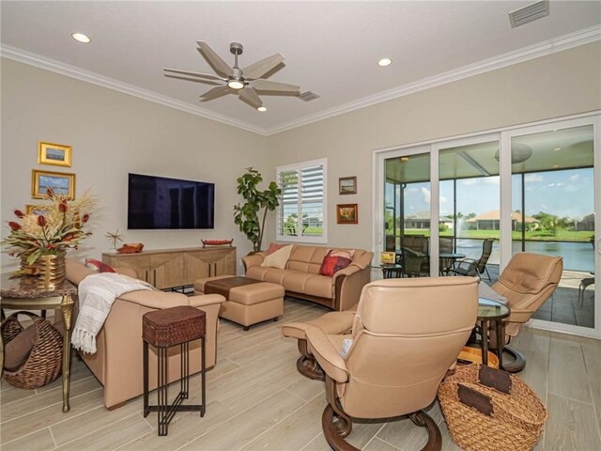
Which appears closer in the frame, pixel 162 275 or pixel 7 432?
pixel 7 432

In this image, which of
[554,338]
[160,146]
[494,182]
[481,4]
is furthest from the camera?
[160,146]

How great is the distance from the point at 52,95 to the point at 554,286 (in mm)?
6171

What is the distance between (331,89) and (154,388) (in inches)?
175

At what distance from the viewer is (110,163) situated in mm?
4453

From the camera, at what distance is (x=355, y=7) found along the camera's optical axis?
2.82 meters

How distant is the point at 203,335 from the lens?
6.53 ft

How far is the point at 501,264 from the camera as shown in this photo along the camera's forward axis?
3826 millimetres

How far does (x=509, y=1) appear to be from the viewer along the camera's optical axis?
2.76 m

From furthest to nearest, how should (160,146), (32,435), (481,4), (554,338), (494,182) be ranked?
(160,146)
(494,182)
(554,338)
(481,4)
(32,435)

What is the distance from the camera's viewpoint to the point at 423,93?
4.40 meters

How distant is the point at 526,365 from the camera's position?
8.83 ft

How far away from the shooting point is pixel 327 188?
5.59m

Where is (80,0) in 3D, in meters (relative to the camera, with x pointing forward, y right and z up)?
(2.77, -2.08, 2.12)

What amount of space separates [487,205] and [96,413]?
4666 mm

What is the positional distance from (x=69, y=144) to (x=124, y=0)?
7.34ft

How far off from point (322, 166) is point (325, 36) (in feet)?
8.52

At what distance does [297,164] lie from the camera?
6.11 metres

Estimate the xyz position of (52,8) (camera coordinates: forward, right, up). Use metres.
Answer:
(2.89, -2.44, 2.13)

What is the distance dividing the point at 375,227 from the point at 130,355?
3.91 m

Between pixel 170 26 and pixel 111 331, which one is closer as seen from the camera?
pixel 111 331

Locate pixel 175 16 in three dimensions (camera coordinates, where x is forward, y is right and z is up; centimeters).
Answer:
(297, -126, 211)

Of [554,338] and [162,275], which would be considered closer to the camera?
[554,338]
